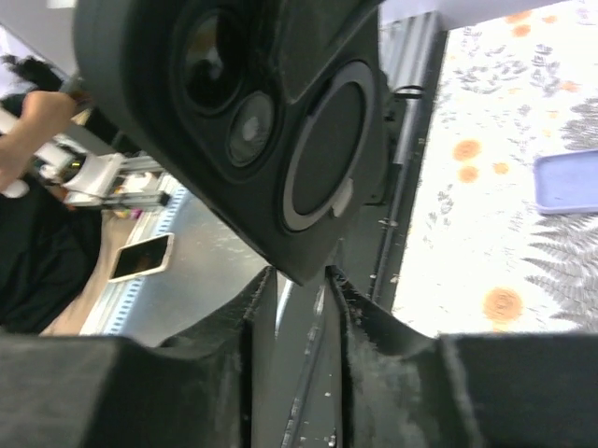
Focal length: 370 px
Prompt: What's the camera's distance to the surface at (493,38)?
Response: About 56.0 cm.

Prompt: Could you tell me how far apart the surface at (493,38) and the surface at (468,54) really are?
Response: Just about 4.2 cm.

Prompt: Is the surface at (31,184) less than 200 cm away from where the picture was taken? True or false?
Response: true

